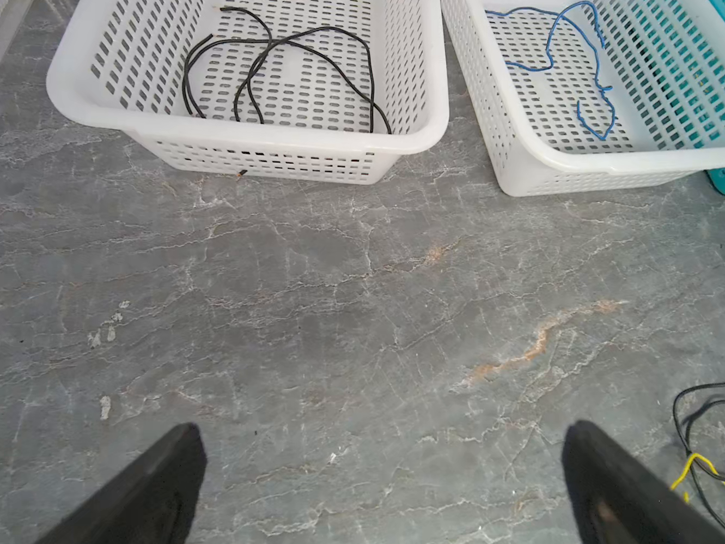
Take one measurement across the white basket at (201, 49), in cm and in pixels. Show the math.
Physical span ≈ 26.7 cm
Endpoints: (58, 49), (443, 49)
Apparent span = 443 − 58 = 385 px
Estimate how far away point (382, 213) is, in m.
0.347
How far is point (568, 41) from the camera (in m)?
0.478
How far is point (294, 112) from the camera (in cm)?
37.2
